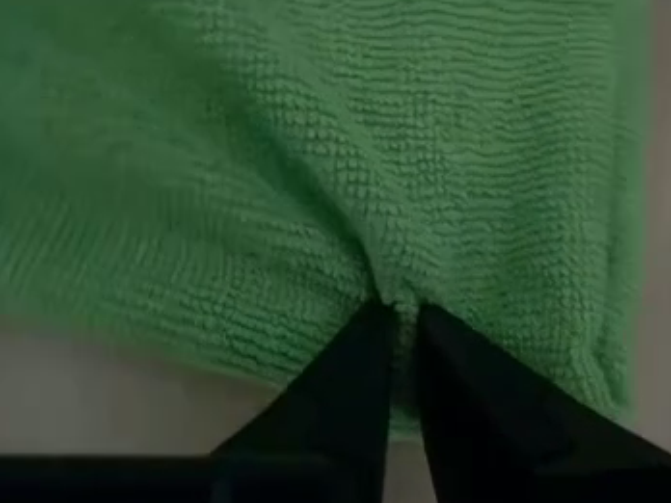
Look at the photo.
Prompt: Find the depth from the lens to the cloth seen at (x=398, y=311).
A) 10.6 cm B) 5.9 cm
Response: A)

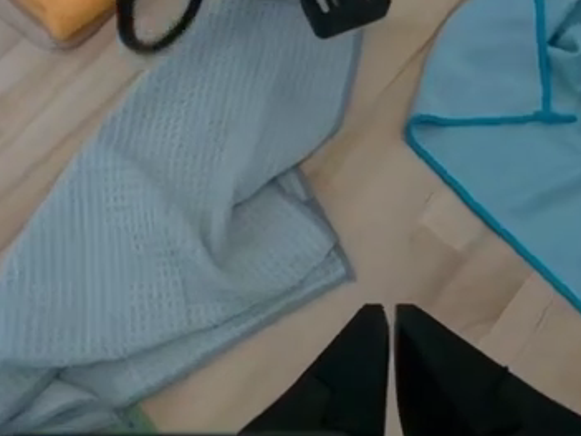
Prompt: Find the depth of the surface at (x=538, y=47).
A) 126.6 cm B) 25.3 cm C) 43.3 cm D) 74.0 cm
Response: C)

